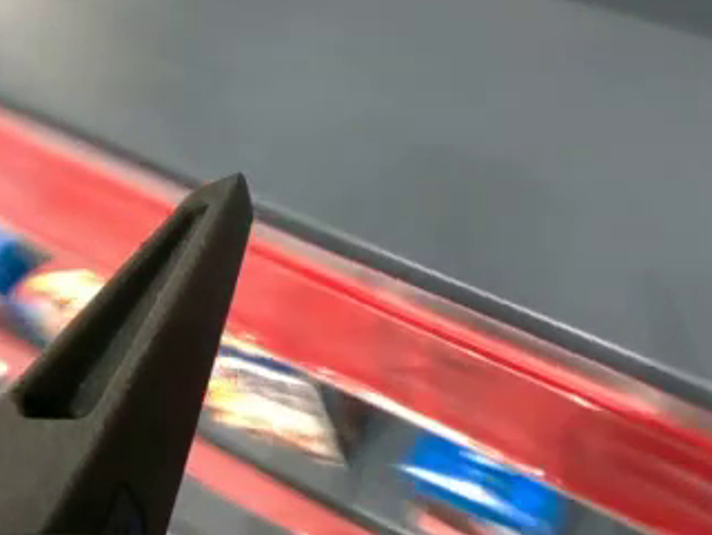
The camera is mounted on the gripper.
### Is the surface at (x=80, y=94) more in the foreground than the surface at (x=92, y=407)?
nope

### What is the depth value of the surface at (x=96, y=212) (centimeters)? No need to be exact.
24 centimeters

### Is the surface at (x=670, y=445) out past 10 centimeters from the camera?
yep

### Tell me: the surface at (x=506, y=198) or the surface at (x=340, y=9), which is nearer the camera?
the surface at (x=506, y=198)

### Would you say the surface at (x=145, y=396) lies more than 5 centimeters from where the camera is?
yep

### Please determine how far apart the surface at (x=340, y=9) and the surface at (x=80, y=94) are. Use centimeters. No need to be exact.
9 centimeters

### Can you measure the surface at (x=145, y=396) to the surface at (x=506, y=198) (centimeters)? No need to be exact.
14 centimeters

